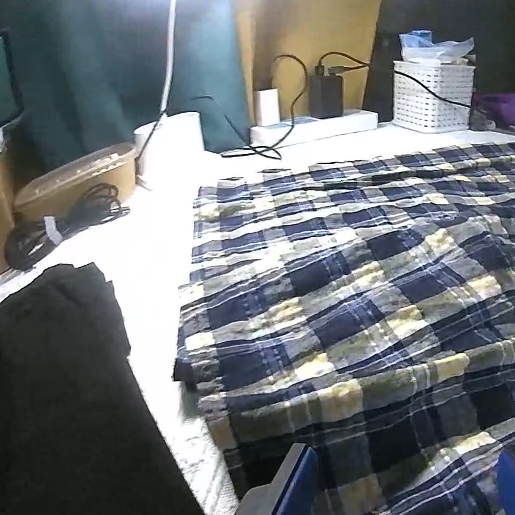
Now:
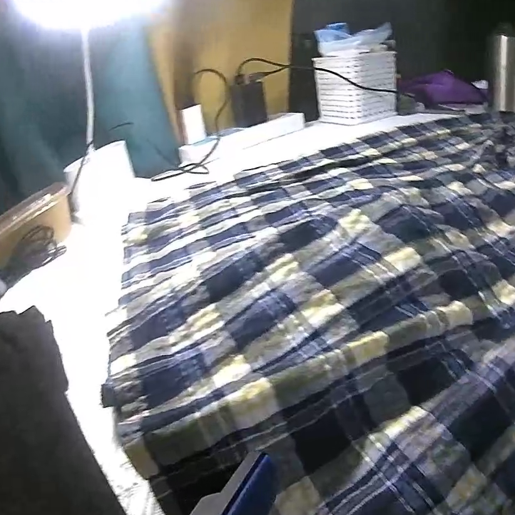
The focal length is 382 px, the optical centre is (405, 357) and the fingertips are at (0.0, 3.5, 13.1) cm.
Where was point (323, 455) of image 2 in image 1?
[393, 457]
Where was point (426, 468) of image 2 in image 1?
[485, 485]
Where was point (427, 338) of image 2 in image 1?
[500, 365]
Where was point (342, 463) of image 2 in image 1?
[408, 467]
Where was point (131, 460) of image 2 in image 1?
[212, 436]
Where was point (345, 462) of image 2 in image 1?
[411, 466]
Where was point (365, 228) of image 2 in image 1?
[449, 249]
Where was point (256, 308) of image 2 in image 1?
[341, 309]
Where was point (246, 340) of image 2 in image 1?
[330, 340]
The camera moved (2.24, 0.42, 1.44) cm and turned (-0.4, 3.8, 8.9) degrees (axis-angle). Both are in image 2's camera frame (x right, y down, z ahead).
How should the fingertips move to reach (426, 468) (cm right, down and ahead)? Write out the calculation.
Same point in image 1: (485, 485)
Lens distortion: too large to triangulate
Depth ~ 12.8 cm
Right of the camera = (x - centre x) * depth / focal length = (426 - 405) * 12.8 / 382 = 0.7 cm
Down from the camera = (y - centre y) * depth / focal length = (468 - 357) * 12.8 / 382 = 3.7 cm
Offset = (right, down, depth) - fingertips = (0.7, 3.7, 12.8) - (0.0, 3.5, 13.1) = (0.7, 0.2, -0.3) cm
Would closing now pinch that exact spot? yes
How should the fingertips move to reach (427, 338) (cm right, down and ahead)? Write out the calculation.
Same point in image 1: (500, 365)
Lens distortion: small
Corrected for the turn = (500, 365) rotated by (0.4, -3.8, -8.9) degrees = (473, 350)
Parallax in x = 473 - 427 = 46 px
Pixels from centre = 473 - 405 = 68 px
Depth = (focal length * move right - pixels from centre * move ahead) / parallax = (382 * 2.24 - 68 * 1.44) / 46 = (855.68 - 97.92) / 46 = 757.76 / 46 = 16.5 cm
Right of the camera = (x - centre x) * depth / focal length = (427 - 405) * 16.5 / 382 = 1.0 cm
Down from the camera = (y - centre y) * depth / focal length = (338 - 357) * 16.5 / 382 = -0.8 cm
Offset = (right, down, depth) - fingertips = (1.0, -0.8, 16.5) - (0.0, 3.5, 13.1) = (1.0, -4.3, 3.4) cm
Would closing now pinch that exact spot? no
